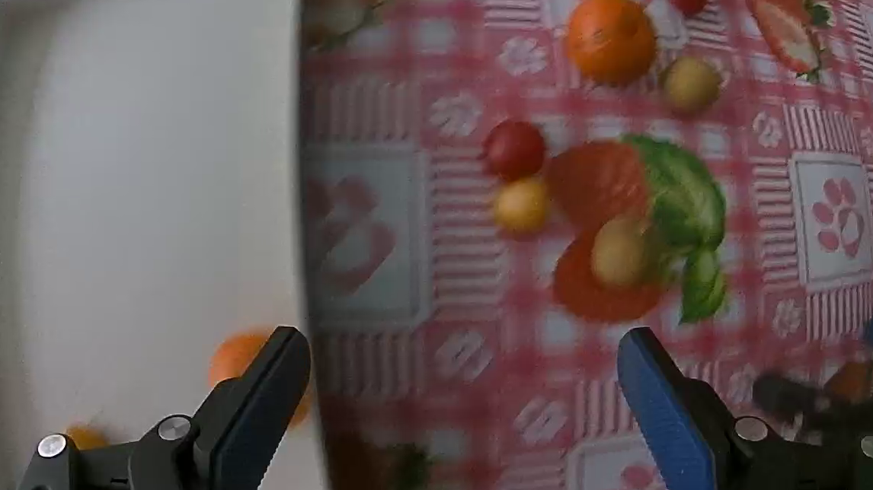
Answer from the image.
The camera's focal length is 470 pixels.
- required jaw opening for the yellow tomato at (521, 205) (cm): 2.2
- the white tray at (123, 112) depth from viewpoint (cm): 17.5
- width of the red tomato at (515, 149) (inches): 1.0
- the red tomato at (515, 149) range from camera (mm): 174
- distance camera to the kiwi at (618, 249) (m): 0.167
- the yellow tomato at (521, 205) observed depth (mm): 171
